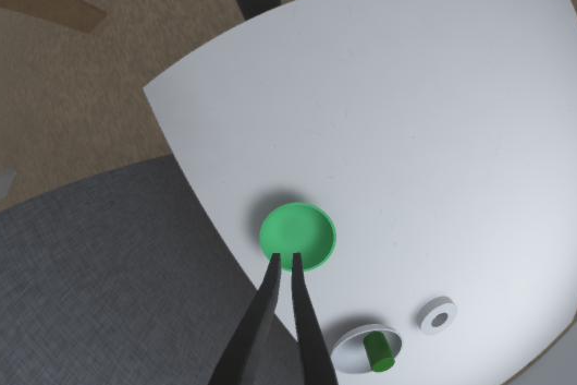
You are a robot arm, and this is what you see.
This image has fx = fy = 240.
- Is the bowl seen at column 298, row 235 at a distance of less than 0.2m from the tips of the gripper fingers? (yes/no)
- yes
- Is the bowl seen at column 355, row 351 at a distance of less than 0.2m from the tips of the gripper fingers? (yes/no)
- no
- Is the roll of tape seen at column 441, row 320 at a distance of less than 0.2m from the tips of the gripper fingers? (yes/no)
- no
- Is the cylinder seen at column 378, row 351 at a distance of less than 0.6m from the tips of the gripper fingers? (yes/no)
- yes
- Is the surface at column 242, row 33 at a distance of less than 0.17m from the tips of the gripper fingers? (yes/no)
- no
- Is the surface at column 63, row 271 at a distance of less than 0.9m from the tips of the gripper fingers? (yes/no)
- yes
